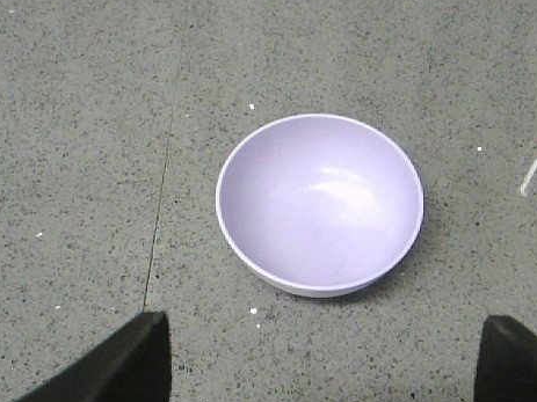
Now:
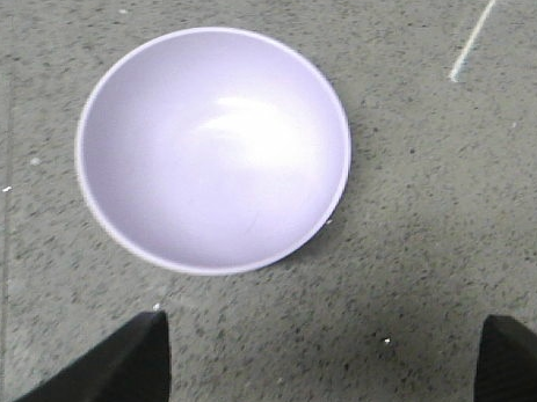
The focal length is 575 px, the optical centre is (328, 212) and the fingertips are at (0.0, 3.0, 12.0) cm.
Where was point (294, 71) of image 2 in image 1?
[382, 148]
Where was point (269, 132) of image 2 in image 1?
[358, 197]
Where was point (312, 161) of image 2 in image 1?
[390, 219]
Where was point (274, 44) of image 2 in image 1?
[370, 129]
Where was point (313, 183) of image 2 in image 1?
[390, 235]
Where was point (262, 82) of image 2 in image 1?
[356, 157]
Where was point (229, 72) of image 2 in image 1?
[331, 148]
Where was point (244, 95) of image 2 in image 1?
[341, 167]
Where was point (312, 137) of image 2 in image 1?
[393, 200]
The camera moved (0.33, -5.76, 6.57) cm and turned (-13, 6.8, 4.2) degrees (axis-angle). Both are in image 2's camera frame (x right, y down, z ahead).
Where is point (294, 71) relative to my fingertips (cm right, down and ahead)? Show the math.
Same point in image 1: (382, 148)
Lens distortion: small
With the camera's turn undone = (382, 148) rotated by (13, -6.8, -4.2) degrees = (304, 9)
Shift in y = 9 - 71 = -62 px
Pixels from centre = 9 - 212 = -203 px
Depth = (focal length × move down - pixels from centre × move ahead) / shift = (575 × (-5.76) - (-203) × 6.57) / (-62) = (-3312 - (-1333.71)) / (-62) = -1978.29 / (-62) = 31.9 cm
Right of the camera = (x - centre x) × depth / focal length = (294 - 328) × 31.9 / 575 = -1.9 cm
Down from the camera = (y - centre y) × depth / focal length = (71 - 212) × 31.9 / 575 = -7.8 cm
Offset = (right, down, depth) - fingertips = (-1.9, -7.8, 31.9) - (0.0, 3.0, 12.0) = (-1.9, -10.8, 19.9) cm
Between the fingers? no
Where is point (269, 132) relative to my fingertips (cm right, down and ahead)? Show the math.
Same point in image 1: (358, 197)
Lens distortion: small
With the camera's turn undone = (358, 197) rotated by (13, -6.8, -4.2) degrees = (283, 64)
Shift in y = 64 - 132 = -68 px
Pixels from centre = 64 - 212 = -148 px
Depth = (focal length × move down - pixels from centre × move ahead) / shift = (575 × (-5.76) - (-148) × 6.57) / (-68) = (-3312 - (-972.36)) / (-68) = -2339.64 / (-68) = 34.4 cm
Right of the camera = (x - centre x) × depth / focal length = (269 - 328) × 34.4 / 575 = -3.5 cm
Down from the camera = (y - centre y) × depth / focal length = (132 - 212) × 34.4 / 575 = -4.8 cm
Offset = (right, down, depth) - fingertips = (-3.5, -4.8, 34.4) - (0.0, 3.0, 12.0) = (-3.5, -7.8, 22.4) cm
Between the fingers? no
